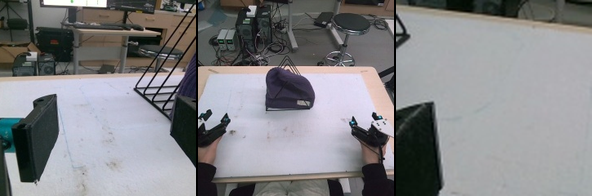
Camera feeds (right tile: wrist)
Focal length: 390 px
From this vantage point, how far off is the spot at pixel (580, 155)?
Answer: approximately 23.4 cm
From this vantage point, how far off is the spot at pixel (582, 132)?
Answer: approximately 25.6 cm
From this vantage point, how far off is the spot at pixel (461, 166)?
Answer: approximately 22.8 cm
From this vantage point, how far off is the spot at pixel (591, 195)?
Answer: approximately 20.4 cm
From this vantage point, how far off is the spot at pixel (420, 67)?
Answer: approximately 34.3 cm
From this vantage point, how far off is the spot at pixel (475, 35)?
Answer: approximately 40.9 cm
